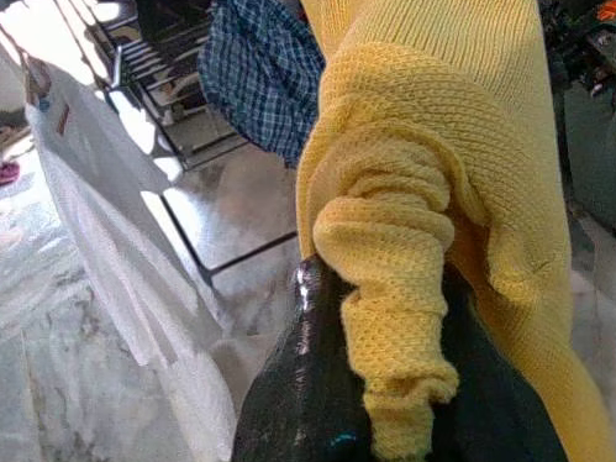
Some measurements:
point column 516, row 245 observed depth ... 3 inches
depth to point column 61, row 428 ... 46 inches
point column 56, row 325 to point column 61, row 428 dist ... 15 inches
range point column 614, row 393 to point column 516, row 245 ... 39 inches
